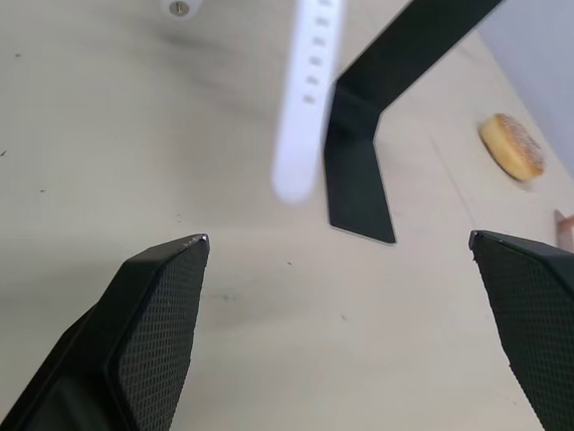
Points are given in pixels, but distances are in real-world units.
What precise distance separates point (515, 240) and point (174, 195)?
5.69 inches

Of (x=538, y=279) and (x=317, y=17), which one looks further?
(x=317, y=17)

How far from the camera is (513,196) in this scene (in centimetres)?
44.3

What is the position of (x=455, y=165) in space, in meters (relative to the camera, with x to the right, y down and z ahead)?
(0.169, -0.050, 0.390)

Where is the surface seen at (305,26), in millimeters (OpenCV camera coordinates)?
(5, -49, 102)

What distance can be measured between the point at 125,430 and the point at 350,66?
0.872 feet

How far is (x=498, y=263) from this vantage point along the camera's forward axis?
90 millimetres

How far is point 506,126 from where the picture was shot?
1.501 feet

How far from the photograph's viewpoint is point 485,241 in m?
0.097

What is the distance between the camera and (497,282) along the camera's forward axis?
0.296ft

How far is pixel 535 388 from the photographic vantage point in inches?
2.97

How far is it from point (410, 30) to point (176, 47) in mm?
148

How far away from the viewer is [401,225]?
0.283 meters

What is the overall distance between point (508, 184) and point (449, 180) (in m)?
0.140

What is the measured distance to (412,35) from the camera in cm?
25.2

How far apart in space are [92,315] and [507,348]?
8.4 centimetres

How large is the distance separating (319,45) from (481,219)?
31.5 centimetres

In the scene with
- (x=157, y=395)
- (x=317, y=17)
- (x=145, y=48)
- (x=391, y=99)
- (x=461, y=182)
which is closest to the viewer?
(x=157, y=395)

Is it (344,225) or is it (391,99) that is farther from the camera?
(391,99)

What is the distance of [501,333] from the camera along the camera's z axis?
0.089 metres

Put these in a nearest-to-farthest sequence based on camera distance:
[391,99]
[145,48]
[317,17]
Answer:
[317,17] → [145,48] → [391,99]

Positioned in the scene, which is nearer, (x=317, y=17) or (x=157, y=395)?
(x=157, y=395)

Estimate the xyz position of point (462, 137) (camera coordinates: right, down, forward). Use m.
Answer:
(0.201, -0.089, 0.443)
